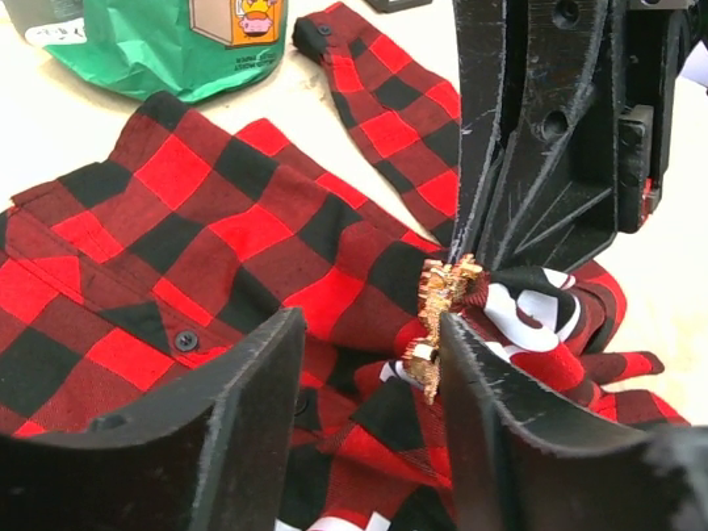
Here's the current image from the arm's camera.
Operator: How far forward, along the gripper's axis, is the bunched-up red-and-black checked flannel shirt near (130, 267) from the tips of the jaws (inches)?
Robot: 4.5 inches
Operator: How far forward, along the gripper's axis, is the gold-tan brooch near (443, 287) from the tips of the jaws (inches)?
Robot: 0.5 inches
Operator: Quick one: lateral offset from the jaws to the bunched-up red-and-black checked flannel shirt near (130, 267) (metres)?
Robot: left by 0.153 metres
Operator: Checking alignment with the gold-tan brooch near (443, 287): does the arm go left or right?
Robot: right
